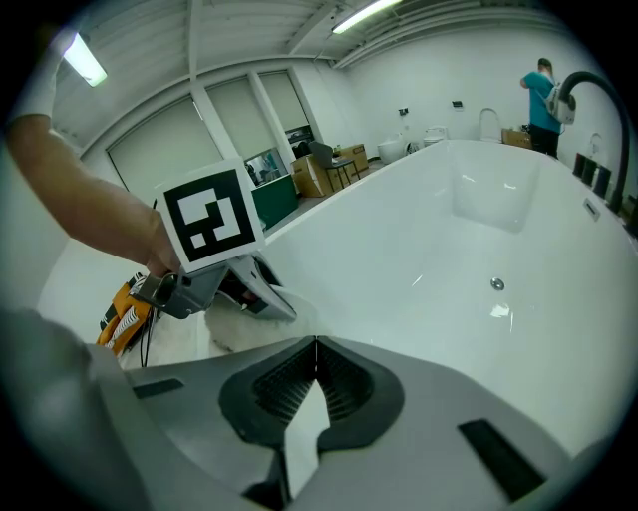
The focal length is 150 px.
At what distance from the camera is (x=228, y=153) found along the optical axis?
1.699m

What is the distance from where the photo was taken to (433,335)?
1.245ft

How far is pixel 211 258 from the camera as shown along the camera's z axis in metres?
0.092

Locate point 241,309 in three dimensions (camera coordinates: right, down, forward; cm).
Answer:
(-8.4, 5.3, 15.0)

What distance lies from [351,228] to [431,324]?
0.416 meters

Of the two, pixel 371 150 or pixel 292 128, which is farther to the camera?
pixel 371 150

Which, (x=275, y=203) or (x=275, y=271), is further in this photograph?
(x=275, y=203)

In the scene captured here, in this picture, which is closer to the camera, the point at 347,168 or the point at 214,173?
the point at 214,173

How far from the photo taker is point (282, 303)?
0.556 ft

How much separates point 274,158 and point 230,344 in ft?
9.688

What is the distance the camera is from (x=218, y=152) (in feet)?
5.525

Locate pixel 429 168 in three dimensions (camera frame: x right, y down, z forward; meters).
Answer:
(0.465, -0.391, 0.489)

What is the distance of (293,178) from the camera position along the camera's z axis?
2.197 meters

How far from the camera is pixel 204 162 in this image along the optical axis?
1.642 metres

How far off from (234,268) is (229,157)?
252.2cm

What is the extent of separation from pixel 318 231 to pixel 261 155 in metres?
2.705

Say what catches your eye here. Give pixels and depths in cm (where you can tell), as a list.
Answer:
- cloth [221, 326]: 14.2 cm
- person [543, 85]
- drain [497, 284]

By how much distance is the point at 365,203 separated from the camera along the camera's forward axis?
340 millimetres
